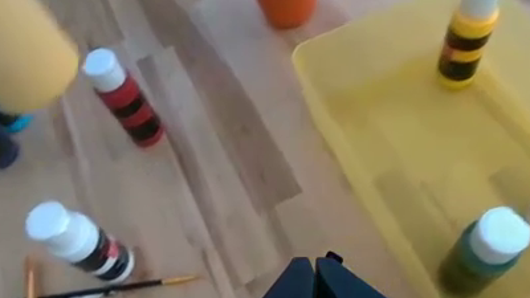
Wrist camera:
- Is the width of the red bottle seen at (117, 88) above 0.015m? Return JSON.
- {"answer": true}
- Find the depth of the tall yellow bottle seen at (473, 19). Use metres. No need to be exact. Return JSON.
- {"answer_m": 0.33}
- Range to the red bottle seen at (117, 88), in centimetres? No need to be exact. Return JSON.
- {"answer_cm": 34}
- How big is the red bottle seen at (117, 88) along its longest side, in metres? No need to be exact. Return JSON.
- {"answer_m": 0.10}
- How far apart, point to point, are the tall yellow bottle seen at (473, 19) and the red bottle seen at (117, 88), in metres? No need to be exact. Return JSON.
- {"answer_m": 0.28}
